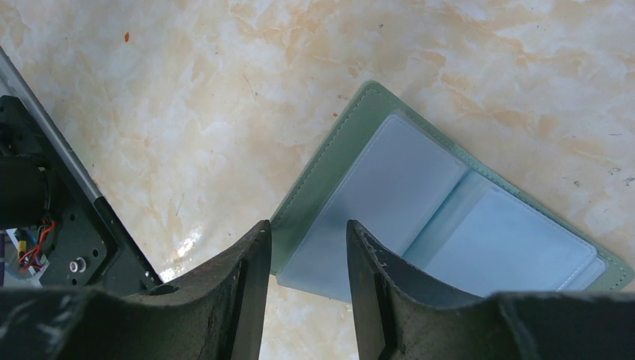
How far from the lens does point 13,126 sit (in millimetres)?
303

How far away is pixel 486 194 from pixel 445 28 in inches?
3.56

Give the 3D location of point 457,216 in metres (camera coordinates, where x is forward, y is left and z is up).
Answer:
(0.166, -0.072, -0.017)

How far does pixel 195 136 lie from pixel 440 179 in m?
0.173

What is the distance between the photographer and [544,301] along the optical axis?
33mm

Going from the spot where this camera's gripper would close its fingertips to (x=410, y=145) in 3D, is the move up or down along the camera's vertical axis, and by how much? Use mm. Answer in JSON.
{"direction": "up", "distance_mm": 37}

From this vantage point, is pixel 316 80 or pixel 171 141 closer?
pixel 316 80

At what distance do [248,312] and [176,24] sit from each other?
231 mm

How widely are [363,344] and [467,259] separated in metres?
0.095

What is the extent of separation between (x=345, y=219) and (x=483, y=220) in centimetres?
7.0

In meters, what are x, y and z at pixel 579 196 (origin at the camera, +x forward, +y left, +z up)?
(0.153, -0.125, -0.007)

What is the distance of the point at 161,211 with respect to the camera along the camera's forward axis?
0.834 feet

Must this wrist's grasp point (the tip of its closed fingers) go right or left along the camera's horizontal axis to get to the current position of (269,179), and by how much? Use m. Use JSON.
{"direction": "left", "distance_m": 0.028}

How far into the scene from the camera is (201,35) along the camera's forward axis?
23.1 cm

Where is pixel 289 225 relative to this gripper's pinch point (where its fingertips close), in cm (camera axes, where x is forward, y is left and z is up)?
(0.3, 0.9, 0.0)

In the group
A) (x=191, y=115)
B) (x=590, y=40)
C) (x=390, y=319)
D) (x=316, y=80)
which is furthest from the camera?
(x=191, y=115)

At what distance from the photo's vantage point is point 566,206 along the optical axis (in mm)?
155

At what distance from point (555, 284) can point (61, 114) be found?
393mm

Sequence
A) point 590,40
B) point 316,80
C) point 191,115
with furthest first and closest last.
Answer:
point 191,115 > point 316,80 > point 590,40

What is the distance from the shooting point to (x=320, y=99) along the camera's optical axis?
20.0 cm

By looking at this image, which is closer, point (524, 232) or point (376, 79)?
point (524, 232)

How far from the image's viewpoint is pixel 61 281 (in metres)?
0.287

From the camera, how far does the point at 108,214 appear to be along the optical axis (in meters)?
0.276

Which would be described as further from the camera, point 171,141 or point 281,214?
point 171,141

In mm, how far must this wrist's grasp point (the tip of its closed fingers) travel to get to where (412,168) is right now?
55

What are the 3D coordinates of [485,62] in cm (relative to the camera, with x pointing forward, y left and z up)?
(16.5, -8.6, 6.1)

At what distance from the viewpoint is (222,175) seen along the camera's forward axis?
0.231 meters
